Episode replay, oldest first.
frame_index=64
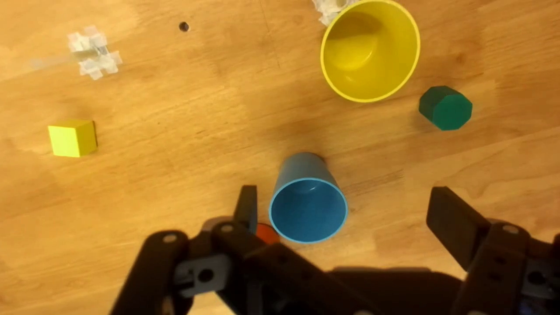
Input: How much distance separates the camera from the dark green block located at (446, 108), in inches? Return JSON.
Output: {"answer_in": 12.3}
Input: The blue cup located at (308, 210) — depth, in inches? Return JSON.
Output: {"answer_in": 14.2}
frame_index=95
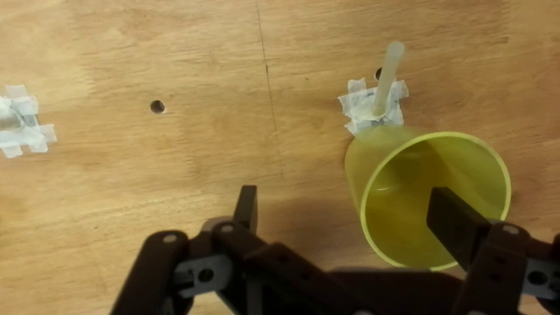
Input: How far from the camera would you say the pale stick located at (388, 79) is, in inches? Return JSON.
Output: {"answer_in": 6.3}
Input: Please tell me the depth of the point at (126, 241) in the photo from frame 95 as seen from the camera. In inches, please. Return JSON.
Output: {"answer_in": 9.9}
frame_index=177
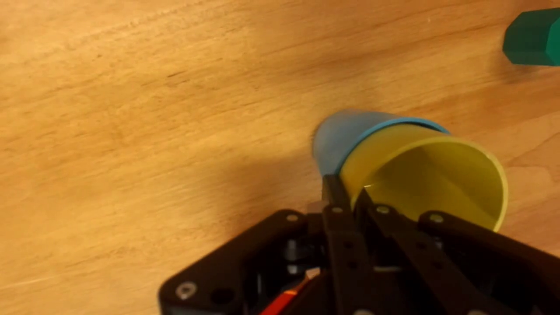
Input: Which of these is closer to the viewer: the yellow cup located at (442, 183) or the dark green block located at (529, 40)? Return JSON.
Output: {"answer": "yellow cup"}
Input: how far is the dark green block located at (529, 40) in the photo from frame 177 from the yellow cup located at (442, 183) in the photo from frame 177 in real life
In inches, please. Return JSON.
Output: {"answer_in": 5.2}
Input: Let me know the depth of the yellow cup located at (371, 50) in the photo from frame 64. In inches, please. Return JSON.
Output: {"answer_in": 12.6}
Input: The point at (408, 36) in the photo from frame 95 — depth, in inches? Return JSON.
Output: {"answer_in": 8.4}
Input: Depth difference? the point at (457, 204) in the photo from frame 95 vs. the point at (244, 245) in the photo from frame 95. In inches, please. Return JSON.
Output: {"answer_in": 1.2}
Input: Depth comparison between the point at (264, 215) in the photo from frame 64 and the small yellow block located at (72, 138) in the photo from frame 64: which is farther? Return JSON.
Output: {"answer": "point at (264, 215) in the photo from frame 64"}
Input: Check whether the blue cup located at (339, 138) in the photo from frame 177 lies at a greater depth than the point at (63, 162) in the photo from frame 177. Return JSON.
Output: {"answer": false}
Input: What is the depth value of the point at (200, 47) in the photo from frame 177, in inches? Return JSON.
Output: {"answer_in": 8.4}
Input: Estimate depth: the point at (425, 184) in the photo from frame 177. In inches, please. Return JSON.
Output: {"answer_in": 7.5}
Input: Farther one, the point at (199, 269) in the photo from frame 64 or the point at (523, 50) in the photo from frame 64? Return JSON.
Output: {"answer": "point at (523, 50) in the photo from frame 64"}
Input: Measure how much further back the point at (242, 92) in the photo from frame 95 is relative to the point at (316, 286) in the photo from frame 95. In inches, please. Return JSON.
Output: {"answer_in": 5.5}
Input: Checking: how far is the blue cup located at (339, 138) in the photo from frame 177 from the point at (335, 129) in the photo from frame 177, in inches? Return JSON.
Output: {"answer_in": 0.7}
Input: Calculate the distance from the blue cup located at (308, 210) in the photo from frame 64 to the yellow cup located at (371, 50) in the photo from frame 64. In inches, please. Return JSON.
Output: {"answer_in": 7.1}
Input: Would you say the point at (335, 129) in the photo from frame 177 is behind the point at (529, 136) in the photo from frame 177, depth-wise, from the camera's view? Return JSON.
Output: {"answer": false}
